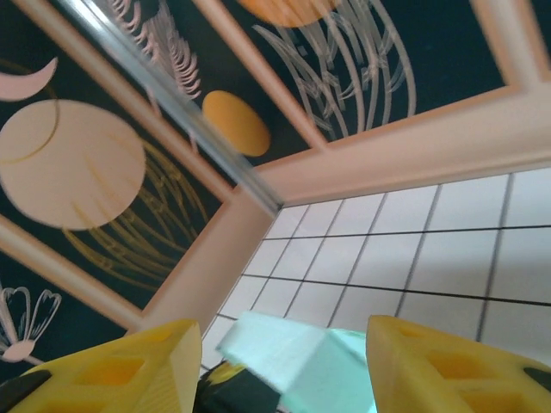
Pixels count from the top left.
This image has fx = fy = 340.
Question: How far is point (375, 151) from me, looking through this camera? Round it. Write numbers in words.
Answer: twenty-four inches

Question: camera distance: point (449, 361) less than point (515, 142)? Answer yes or no.
Answer: yes

Question: How far is point (329, 314) from where the picture was taken? Round it. Write numbers in words.
Answer: twenty inches

Question: Could you check which is nearer to the camera, point (313, 364) or point (58, 212)?
Answer: point (313, 364)

Question: depth of point (208, 16)
Round it. Write numbers in words.
Answer: twenty-two inches

Question: Determine the distance from point (329, 314) to point (449, 361). Round it. Write numbers in words.
Answer: eighteen inches

